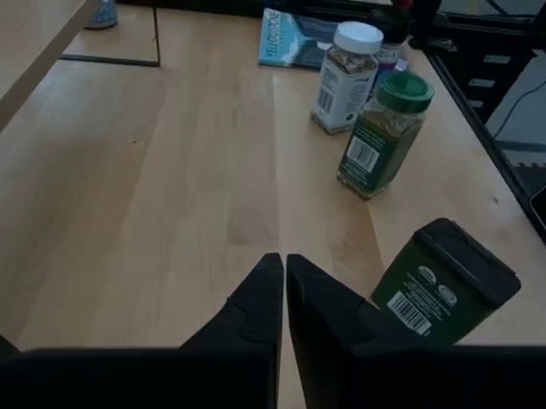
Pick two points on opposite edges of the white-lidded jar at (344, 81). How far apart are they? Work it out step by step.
Real span: about 11.2 cm
Opposite edges: (328, 131), (364, 23)
Span in pixels = sqrt((364 - 328)^2 + (131 - 23)^2) = 114 px
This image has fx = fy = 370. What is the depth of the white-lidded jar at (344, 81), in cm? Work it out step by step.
Distance from the camera = focal length * real span / span in pixels = 370 * 11.2 / 114 = 36.4 cm
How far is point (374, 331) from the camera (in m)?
0.063
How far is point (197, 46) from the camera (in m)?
0.527
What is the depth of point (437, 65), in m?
0.558
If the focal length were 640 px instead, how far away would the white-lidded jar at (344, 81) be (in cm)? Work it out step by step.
Distance from the camera = focal length * real span / span in pixels = 640 * 11.2 / 114 = 62.9 cm
